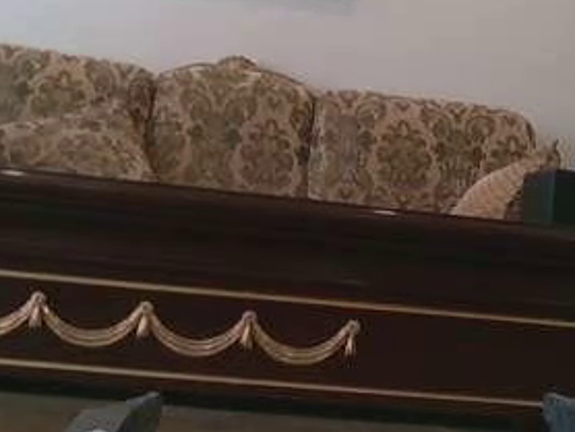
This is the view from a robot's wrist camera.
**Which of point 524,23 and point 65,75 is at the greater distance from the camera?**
Point 524,23

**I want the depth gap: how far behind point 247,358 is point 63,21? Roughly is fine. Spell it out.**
Seven feet

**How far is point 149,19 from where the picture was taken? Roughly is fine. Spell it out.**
Ten feet

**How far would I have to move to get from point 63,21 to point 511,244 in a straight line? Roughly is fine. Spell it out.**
Eight feet

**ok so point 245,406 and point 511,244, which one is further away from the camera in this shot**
Point 245,406

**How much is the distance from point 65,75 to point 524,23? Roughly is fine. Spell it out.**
Five feet

